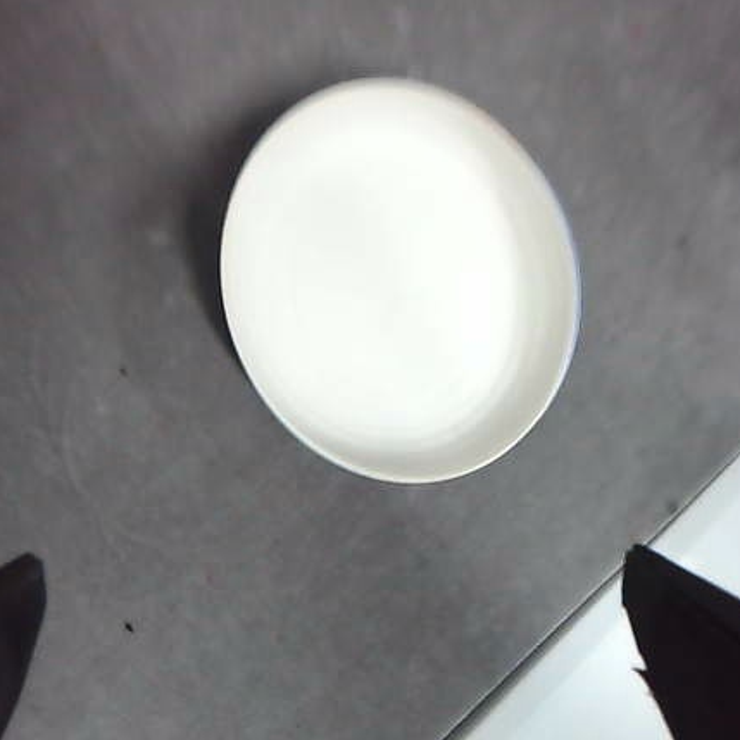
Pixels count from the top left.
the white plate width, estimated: 8.0 in
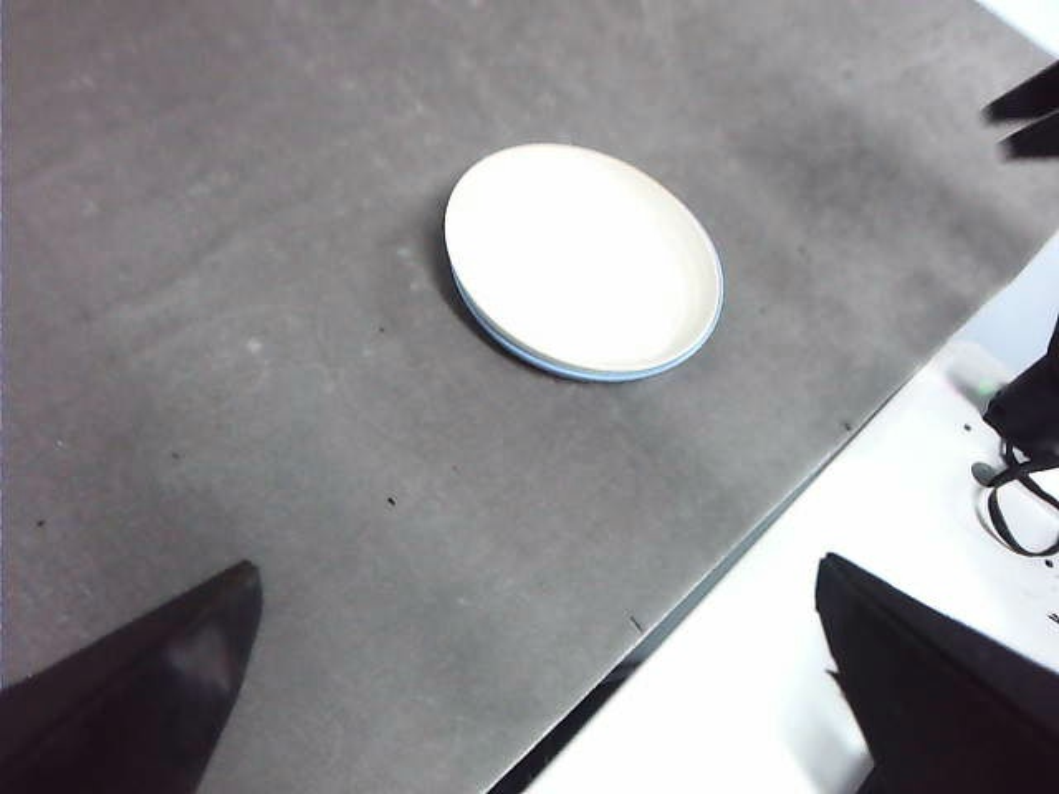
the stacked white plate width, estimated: 7.8 in
